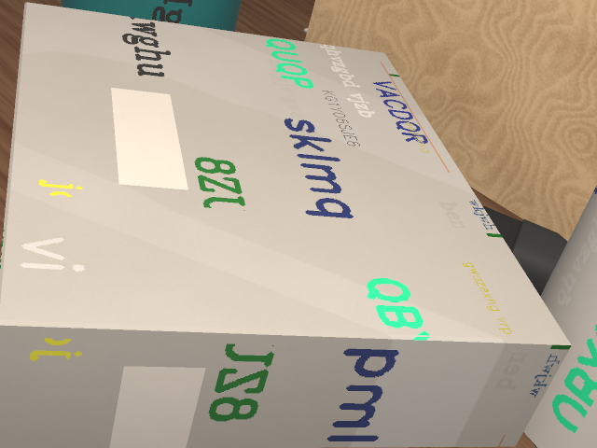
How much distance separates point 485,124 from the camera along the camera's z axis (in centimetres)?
35.4

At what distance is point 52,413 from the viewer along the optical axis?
20.4 centimetres

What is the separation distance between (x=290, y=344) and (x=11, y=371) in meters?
0.062

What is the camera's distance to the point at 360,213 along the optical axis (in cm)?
25.4

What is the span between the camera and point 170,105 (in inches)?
11.01

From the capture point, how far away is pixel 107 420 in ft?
0.684

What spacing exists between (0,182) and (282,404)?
5.31 inches

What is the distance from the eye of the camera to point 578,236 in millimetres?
232

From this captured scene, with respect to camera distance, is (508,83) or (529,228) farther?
(508,83)

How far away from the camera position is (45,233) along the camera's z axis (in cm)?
21.2

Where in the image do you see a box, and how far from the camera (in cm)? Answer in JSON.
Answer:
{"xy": [247, 253], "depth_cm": 22.5}

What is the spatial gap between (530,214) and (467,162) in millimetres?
33

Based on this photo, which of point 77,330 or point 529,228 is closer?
point 77,330

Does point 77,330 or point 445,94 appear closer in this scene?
point 77,330

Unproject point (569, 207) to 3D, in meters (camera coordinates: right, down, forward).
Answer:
(0.105, -0.006, 0.341)

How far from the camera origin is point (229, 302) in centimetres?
20.7

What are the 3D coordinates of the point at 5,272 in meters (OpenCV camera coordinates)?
(-0.066, 0.011, 0.198)

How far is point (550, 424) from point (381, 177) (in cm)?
8.8
